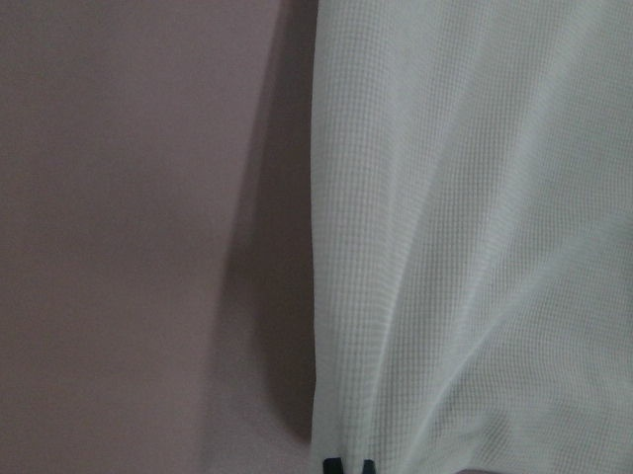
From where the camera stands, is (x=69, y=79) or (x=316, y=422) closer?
(x=316, y=422)

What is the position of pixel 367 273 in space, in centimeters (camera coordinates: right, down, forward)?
(1.8, 1.2, 16.0)

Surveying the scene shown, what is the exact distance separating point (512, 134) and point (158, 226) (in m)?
0.162

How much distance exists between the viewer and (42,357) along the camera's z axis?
17.6 cm

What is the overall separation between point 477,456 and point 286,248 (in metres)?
0.127

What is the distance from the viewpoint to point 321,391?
15.8 cm

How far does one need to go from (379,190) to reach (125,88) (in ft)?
0.361

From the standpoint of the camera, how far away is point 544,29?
0.731 ft

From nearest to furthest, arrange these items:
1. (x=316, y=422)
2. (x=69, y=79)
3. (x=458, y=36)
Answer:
1. (x=316, y=422)
2. (x=69, y=79)
3. (x=458, y=36)

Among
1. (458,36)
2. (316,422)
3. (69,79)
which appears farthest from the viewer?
(458,36)

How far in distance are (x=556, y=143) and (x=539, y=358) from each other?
0.345 feet

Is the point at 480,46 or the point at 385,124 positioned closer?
the point at 385,124

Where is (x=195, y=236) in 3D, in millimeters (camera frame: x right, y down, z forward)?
(-50, -1, 190)

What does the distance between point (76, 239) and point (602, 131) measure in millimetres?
252

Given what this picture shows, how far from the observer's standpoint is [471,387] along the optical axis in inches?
7.96

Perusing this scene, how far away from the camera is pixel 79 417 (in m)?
0.179

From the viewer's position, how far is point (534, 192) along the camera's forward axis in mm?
222

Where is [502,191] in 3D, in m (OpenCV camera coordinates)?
(0.084, -0.022, 0.207)

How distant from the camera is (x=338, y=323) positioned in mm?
156

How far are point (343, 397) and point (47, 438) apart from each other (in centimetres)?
11.7

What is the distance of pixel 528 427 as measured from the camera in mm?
211

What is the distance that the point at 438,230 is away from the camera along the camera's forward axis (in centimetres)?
19.8

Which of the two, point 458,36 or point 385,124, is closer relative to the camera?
point 385,124
